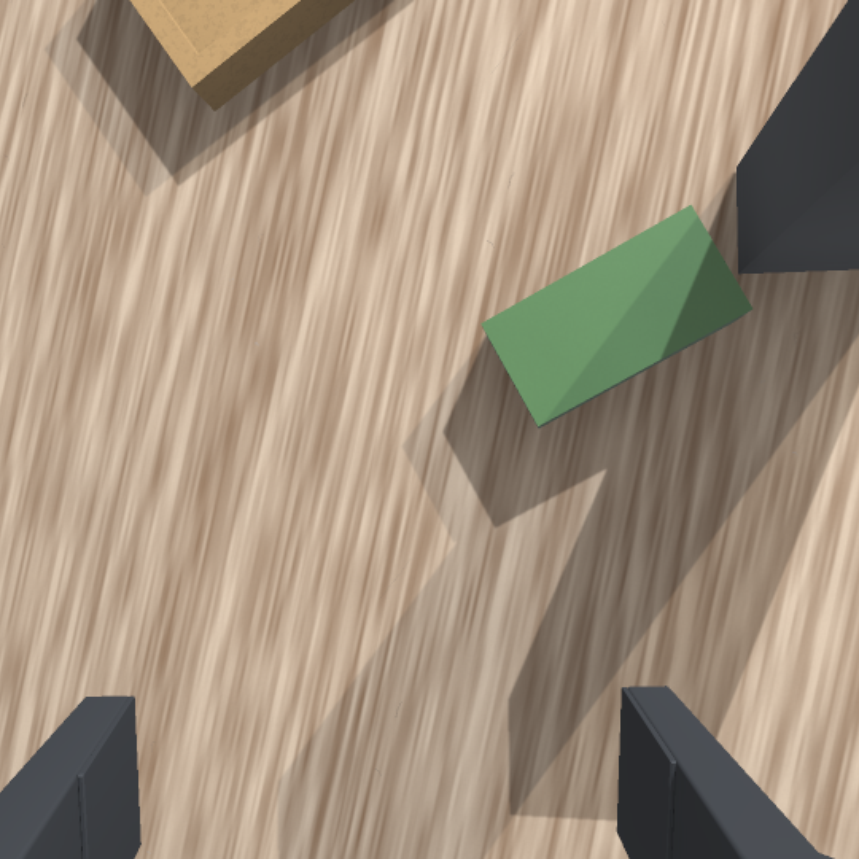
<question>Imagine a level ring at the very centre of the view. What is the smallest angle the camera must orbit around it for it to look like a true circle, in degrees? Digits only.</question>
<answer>8</answer>
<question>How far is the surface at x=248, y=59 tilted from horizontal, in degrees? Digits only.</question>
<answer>90</answer>
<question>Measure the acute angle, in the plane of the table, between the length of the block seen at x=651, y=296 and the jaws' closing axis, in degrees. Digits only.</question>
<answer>28</answer>
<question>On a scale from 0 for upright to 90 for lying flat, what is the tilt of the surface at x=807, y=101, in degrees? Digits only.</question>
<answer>0</answer>
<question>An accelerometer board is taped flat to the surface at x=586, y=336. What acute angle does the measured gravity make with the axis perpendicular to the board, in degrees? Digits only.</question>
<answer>0</answer>
